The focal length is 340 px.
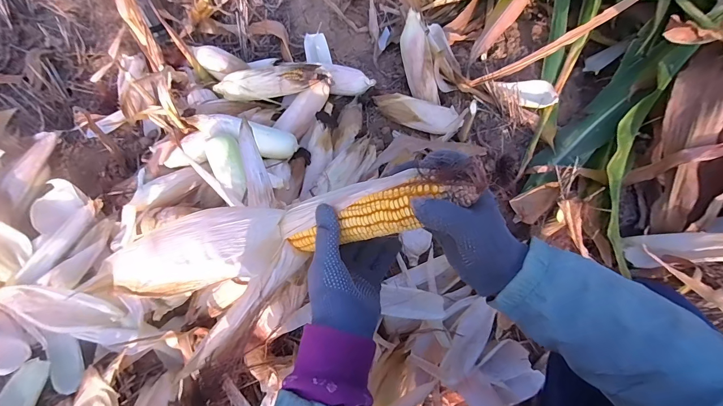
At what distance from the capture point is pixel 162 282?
30.1 cm

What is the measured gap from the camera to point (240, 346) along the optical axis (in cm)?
36.8

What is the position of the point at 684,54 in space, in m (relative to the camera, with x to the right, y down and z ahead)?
(0.744, -0.342, 0.779)

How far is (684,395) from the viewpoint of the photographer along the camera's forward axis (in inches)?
9.59

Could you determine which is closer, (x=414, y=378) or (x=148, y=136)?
(x=414, y=378)

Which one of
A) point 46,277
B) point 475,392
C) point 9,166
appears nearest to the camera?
point 475,392

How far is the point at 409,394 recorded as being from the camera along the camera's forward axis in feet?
1.900

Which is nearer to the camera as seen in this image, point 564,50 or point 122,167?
point 122,167

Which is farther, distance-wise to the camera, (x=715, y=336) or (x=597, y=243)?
(x=597, y=243)

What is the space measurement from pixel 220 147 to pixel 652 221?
0.921 m

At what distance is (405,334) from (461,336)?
102 mm

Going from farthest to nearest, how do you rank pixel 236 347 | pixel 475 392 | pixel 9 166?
pixel 9 166 > pixel 475 392 > pixel 236 347

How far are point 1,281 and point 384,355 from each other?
793 mm

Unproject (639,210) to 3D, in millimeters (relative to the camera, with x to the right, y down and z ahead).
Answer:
(639, 18, 776)

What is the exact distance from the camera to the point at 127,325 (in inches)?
25.64

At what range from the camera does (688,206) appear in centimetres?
68.6

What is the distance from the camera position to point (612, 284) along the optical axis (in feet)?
0.899

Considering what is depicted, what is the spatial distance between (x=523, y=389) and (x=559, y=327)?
385mm

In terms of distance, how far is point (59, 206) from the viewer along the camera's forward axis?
30.01 inches

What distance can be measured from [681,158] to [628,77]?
281mm

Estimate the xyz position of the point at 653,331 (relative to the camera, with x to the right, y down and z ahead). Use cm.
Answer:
(22.1, 9.7, 25.6)

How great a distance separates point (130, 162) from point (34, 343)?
43.7 centimetres

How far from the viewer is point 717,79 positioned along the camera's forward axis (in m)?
0.703
